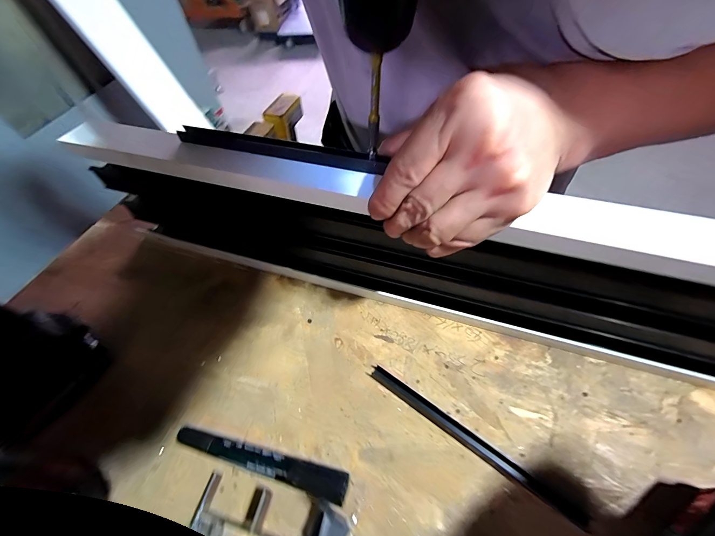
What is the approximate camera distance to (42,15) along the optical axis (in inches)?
36.10

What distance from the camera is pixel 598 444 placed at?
0.24 meters

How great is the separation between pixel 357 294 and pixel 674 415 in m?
0.28

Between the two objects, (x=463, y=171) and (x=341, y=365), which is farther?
(x=341, y=365)

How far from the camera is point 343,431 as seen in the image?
251 millimetres

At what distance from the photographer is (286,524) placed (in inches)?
8.69

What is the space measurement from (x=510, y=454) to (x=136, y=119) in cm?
146.8

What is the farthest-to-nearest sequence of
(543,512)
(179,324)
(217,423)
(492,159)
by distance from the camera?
(179,324), (217,423), (543,512), (492,159)

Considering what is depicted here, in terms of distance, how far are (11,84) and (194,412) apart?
3.972 ft

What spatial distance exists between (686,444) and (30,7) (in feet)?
5.35

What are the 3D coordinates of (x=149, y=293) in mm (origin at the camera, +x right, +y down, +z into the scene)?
(-228, 28, 334)

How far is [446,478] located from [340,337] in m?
0.14

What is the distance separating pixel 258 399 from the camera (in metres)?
0.27

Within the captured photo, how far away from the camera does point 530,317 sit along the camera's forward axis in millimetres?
278

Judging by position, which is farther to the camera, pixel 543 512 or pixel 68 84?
pixel 68 84

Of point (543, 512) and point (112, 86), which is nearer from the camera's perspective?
point (543, 512)

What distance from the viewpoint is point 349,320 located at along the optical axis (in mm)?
308

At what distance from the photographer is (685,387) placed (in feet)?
0.85

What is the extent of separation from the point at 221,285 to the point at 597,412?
0.37 m

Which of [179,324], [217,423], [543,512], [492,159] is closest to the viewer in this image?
[492,159]

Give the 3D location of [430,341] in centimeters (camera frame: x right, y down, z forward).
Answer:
(7.0, 7.0, 29.2)

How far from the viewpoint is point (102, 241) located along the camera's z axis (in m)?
0.39

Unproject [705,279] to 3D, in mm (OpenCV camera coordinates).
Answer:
(198, 6, 173)
